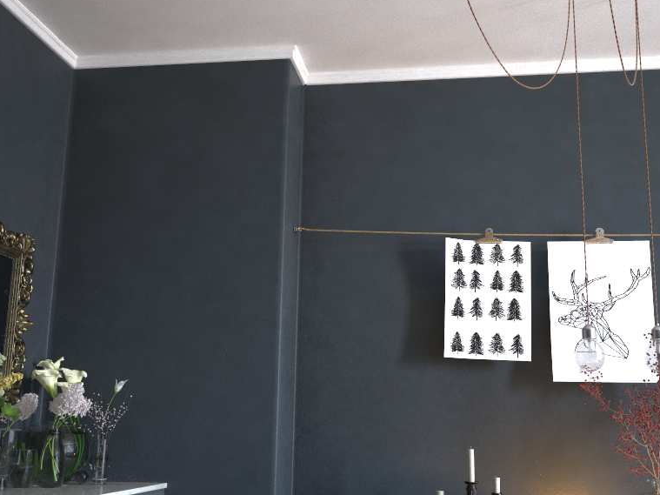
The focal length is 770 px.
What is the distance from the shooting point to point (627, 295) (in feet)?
11.2

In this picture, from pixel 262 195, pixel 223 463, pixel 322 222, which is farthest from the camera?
pixel 322 222

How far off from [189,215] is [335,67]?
1.06 m

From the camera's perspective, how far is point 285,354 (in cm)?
352

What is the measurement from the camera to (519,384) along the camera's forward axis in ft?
11.5

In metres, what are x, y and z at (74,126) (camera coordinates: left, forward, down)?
(1.25, 3.87, -0.59)

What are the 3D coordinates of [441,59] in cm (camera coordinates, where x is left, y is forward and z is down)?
(-55, 382, -93)

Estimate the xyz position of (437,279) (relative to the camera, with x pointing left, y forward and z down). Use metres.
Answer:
(-0.52, 3.68, 0.15)

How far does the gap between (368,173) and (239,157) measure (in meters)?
0.65

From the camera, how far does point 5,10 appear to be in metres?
3.39

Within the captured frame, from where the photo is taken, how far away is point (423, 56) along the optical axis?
379 cm

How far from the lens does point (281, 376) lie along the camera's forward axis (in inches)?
135

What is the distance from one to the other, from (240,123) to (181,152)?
315 millimetres

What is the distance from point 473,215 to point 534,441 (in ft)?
3.61

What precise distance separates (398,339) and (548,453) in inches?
33.6

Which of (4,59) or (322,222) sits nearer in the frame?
(4,59)

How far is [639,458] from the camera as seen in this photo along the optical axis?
310cm

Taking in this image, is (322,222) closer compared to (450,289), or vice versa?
(450,289)

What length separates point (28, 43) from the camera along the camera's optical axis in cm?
355

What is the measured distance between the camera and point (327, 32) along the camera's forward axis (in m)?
3.60

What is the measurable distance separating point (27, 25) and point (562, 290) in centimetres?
267

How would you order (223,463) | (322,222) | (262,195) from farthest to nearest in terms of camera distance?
(322,222) > (262,195) > (223,463)

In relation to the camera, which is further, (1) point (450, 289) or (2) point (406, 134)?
(2) point (406, 134)
